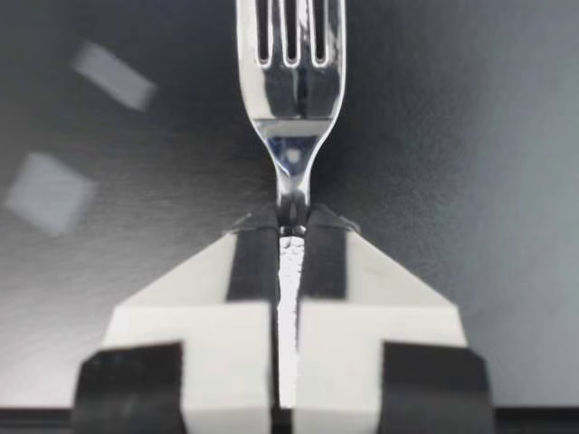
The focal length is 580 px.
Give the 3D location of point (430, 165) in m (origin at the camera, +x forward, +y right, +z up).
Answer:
(0.164, 0.041, 0.017)

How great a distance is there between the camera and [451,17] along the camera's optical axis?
0.486 ft

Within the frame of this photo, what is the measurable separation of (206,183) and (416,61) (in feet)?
0.222

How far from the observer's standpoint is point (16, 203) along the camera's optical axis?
0.573ft

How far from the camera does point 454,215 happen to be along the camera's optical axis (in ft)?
0.557

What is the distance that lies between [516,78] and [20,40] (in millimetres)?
132

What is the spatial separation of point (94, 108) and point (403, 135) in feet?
0.283

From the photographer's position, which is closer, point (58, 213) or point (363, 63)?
point (363, 63)

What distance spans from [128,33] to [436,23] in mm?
80

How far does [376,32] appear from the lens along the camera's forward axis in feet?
0.492

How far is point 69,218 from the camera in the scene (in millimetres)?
176

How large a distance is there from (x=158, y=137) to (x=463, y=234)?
0.094 metres

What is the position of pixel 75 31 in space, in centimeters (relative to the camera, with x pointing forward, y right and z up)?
(15.2, -5.6, 5.1)

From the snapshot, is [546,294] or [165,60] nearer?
[165,60]

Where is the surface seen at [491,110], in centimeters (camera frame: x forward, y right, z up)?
(15.7, 5.6, 3.1)

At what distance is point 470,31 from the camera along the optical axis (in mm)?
149

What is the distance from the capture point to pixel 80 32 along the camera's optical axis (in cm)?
15.2

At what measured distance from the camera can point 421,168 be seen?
164 millimetres

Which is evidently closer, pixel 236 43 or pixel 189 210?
pixel 236 43

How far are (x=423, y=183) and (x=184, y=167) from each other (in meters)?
0.069

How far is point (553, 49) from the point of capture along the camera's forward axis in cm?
15.0
